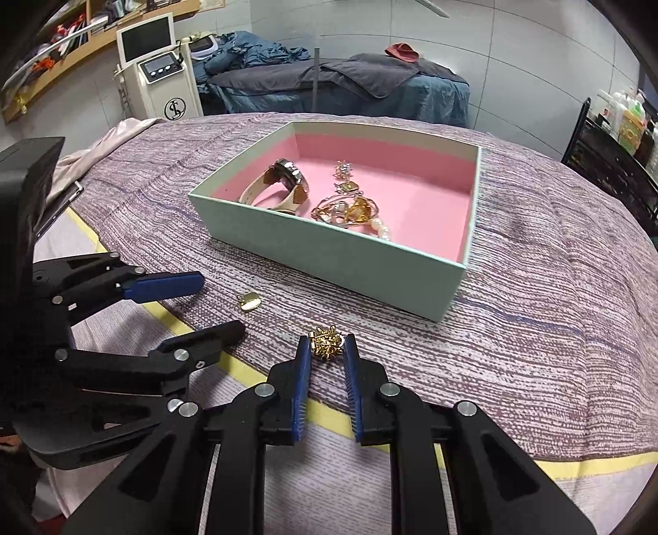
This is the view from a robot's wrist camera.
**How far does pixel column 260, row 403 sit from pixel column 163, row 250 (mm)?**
192 millimetres

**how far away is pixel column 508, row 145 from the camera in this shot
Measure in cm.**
26.3 centimetres

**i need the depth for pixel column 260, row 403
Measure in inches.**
2.8 inches

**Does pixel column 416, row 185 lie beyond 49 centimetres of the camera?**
no

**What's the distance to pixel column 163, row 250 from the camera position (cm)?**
19.7 centimetres

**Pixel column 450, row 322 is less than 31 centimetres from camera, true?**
yes

